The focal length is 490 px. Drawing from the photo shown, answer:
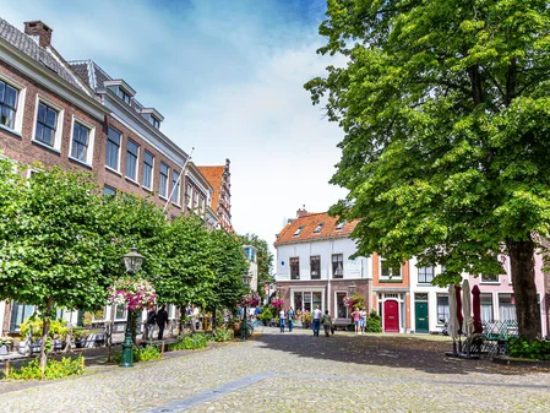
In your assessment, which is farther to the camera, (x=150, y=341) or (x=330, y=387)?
(x=150, y=341)

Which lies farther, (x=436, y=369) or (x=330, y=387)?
(x=436, y=369)

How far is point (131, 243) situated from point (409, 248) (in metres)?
8.62

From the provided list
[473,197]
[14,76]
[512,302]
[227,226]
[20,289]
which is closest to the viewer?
[20,289]

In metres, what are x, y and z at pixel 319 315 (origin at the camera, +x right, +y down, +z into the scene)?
(2.91, 7.21, 32.47)

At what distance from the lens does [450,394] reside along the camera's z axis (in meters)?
10.3

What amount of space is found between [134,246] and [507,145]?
11.4 m

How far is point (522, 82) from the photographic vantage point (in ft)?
56.1

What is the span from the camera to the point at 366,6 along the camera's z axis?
57.6 ft

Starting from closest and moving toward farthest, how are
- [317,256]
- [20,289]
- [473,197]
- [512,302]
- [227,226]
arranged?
[20,289] → [473,197] → [512,302] → [317,256] → [227,226]

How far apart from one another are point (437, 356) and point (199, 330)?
1719 centimetres

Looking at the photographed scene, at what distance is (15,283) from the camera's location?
10744 mm

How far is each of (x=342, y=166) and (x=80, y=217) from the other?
32.3 ft

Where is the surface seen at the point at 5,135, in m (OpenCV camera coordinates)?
(-10.09, -2.66, 18.16)

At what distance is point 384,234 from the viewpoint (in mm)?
16729

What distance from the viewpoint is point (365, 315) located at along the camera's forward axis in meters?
37.0

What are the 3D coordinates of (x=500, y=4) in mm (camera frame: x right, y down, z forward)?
(6196, -5558, 13597)

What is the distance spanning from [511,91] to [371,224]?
6.67m

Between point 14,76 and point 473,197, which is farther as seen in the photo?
point 14,76

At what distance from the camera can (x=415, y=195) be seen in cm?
1415

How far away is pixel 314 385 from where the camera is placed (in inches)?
436

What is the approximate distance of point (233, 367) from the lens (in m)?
14.3

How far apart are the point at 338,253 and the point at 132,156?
844 inches
